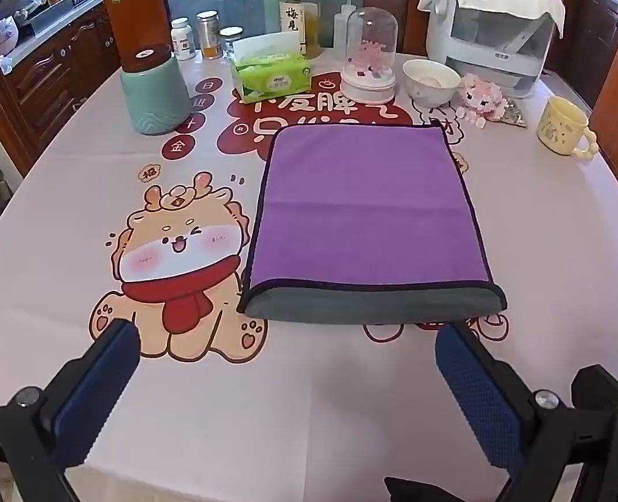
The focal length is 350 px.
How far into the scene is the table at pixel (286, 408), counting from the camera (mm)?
310 mm
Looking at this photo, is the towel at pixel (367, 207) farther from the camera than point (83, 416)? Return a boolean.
True
